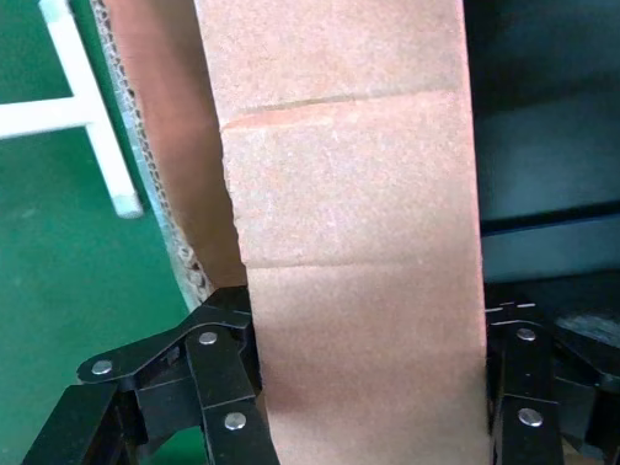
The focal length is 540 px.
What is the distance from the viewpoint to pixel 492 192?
0.421 meters

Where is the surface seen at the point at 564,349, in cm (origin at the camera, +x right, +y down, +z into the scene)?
(5.9, 2.7, 12.0)

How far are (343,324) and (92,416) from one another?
58 millimetres

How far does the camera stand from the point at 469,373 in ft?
0.405

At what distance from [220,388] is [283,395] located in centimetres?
3.3

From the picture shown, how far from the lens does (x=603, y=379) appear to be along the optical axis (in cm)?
10.8

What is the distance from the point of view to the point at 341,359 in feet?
0.425

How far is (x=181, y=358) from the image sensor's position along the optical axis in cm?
12.6

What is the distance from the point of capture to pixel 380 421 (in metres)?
0.131

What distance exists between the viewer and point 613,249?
0.382 metres

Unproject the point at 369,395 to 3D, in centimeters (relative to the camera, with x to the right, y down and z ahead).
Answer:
(1.5, 4.0, 13.0)

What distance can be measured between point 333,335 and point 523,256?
0.323 m

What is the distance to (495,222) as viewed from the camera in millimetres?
428

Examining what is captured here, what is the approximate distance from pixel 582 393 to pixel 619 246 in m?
0.318

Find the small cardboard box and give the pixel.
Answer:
(353,210)
